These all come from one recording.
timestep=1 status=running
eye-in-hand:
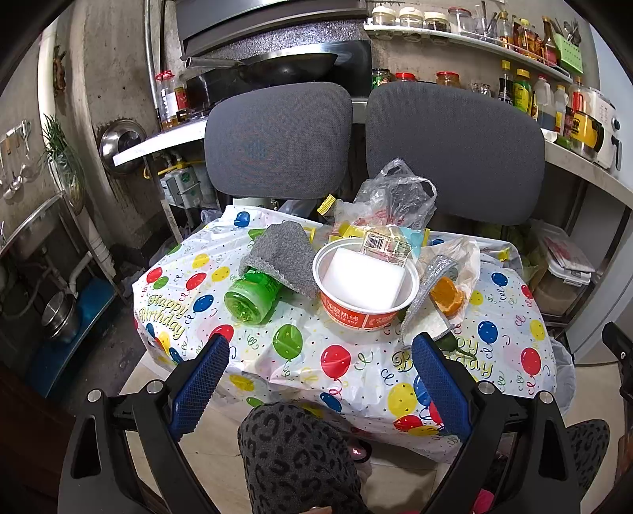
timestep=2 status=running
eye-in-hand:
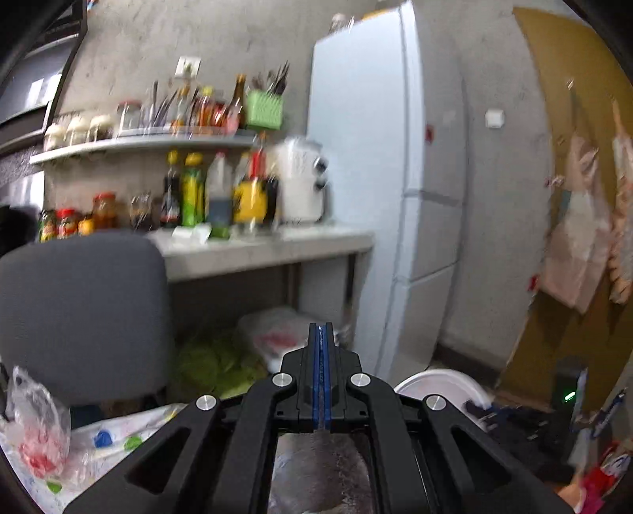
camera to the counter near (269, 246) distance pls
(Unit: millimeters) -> The distance from the camera to the counter near (269, 246) comes out to 521 mm.
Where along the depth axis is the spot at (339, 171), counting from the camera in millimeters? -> The depth of the spot at (339, 171) is 828 mm.
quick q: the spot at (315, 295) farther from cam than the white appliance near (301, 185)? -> yes
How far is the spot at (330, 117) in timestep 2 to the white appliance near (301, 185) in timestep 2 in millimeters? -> In the real scene, the spot at (330, 117) in timestep 2 and the white appliance near (301, 185) in timestep 2 are separated by 333 mm, point to point.
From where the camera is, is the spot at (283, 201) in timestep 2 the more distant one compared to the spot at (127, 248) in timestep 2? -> yes
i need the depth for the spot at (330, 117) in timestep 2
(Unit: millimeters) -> The depth of the spot at (330, 117) in timestep 2 is 809 mm.
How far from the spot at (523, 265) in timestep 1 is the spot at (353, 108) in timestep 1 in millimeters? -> The distance from the spot at (353, 108) in timestep 1 to the spot at (523, 265) in timestep 1 is 754 mm.
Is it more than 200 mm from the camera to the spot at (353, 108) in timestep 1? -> yes
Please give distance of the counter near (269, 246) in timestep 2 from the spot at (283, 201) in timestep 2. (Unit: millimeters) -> Measured in 3D, the distance from the counter near (269, 246) in timestep 2 to the spot at (283, 201) in timestep 2 is 300 mm.
